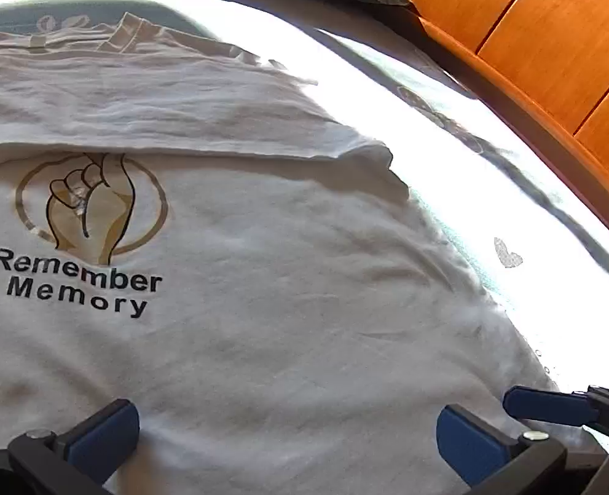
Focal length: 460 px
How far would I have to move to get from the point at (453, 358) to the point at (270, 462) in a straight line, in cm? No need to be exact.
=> 13 cm
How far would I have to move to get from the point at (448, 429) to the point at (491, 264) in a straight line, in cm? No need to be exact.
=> 24 cm
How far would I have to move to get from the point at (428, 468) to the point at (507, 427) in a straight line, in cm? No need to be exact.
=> 7 cm
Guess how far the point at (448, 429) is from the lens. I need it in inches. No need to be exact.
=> 5 in
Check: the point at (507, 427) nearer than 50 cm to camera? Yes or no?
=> yes
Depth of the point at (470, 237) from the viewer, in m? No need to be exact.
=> 0.36 m
